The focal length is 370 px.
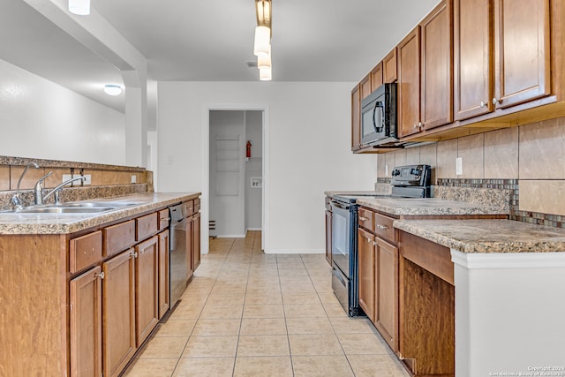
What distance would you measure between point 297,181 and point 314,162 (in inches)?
13.6

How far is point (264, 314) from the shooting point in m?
2.74

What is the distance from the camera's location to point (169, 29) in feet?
10.6

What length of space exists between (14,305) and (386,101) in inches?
95.5

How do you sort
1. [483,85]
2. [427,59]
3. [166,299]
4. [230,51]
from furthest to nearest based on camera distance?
[230,51]
[166,299]
[427,59]
[483,85]

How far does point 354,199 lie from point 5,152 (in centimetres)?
241

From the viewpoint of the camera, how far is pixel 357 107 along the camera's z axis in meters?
3.72

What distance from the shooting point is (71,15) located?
257 centimetres

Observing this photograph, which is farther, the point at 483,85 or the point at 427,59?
the point at 427,59

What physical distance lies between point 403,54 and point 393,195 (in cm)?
114

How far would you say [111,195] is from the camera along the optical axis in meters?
3.01

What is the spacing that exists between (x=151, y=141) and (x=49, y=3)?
7.67m

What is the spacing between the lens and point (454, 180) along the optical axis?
7.97ft

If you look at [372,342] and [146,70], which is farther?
[146,70]

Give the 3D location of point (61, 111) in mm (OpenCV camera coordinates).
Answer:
(-2021, -702, 3381)

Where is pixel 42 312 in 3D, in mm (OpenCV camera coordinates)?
(-814, 423, 1256)

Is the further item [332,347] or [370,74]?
[370,74]

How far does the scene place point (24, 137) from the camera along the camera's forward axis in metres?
2.76

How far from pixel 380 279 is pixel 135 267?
1380 millimetres

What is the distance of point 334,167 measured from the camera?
4.99 m

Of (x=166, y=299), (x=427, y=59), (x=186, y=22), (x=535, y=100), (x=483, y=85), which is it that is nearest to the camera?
(x=535, y=100)

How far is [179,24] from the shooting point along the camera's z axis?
3117mm

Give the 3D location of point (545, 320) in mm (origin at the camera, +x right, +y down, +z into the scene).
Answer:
(822, 415, 1158)
